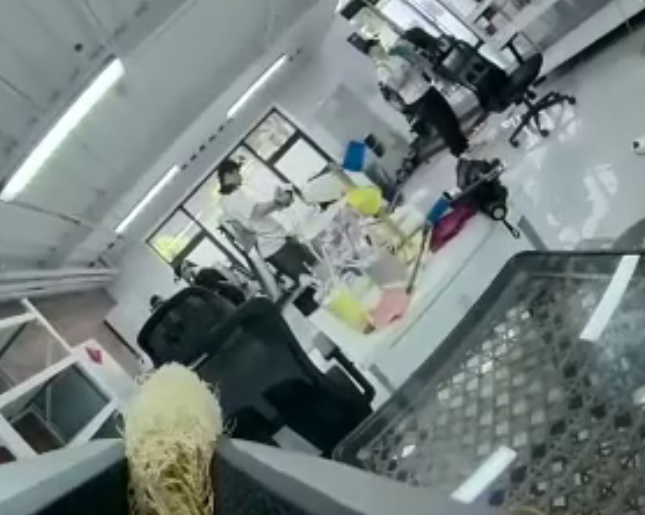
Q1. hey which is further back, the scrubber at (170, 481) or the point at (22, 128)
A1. the point at (22, 128)

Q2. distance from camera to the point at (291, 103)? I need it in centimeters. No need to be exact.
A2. 544cm

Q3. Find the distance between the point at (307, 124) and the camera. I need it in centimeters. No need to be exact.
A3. 544cm

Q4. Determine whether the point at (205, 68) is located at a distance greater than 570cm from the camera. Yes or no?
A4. no

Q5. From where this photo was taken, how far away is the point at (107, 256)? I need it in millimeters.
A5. 4152mm

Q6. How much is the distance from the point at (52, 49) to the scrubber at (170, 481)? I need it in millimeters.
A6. 2514mm

